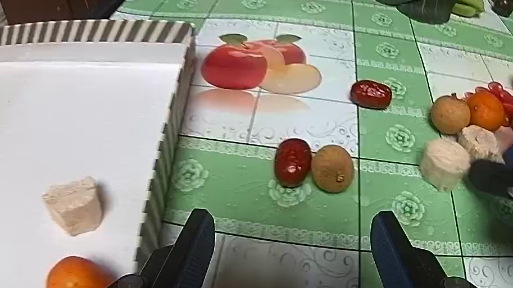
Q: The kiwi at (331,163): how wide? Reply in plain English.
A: 2.2 cm or so.
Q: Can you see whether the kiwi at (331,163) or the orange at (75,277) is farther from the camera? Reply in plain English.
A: The kiwi is more distant.
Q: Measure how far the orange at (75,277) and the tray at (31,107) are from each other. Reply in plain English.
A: Around 15.3 cm, point to point.
